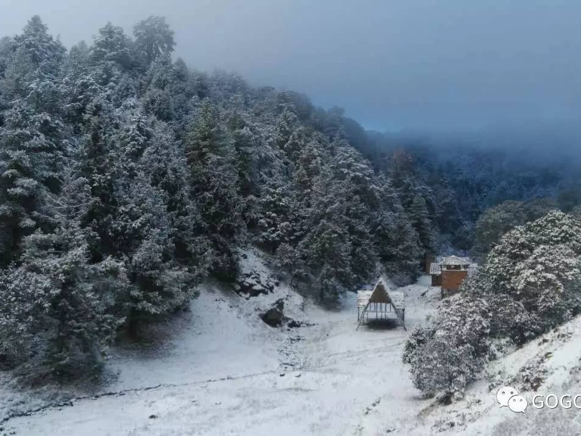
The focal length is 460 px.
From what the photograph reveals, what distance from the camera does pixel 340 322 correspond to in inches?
1816

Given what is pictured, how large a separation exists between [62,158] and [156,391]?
18.7 meters

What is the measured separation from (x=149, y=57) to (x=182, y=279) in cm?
5079

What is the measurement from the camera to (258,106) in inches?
3117

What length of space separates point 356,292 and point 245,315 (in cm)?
1811

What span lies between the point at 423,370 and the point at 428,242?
170 ft

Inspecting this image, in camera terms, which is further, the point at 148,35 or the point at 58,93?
the point at 148,35

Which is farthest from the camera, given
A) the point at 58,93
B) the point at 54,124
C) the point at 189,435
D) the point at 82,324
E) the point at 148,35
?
the point at 148,35

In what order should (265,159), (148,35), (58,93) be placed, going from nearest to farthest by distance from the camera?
(58,93)
(265,159)
(148,35)

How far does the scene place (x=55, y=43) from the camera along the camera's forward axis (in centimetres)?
5487

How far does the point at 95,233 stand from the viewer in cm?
3078

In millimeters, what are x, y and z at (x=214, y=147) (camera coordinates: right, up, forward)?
(-7676, 7052, 45595)

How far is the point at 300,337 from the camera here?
42178 mm

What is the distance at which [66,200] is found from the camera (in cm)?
2892

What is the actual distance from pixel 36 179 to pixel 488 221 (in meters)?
55.7

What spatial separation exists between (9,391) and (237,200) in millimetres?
26129

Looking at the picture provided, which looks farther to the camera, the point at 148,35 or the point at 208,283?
the point at 148,35

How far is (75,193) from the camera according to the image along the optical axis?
30.2m

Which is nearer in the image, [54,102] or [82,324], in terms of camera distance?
[82,324]

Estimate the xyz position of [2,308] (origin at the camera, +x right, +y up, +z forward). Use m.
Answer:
(-15.65, -4.90, 24.46)

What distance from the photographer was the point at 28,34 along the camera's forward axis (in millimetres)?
52088

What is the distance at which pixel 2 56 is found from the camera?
50.2m

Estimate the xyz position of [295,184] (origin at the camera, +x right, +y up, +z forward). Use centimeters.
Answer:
(67, 424, 5793)
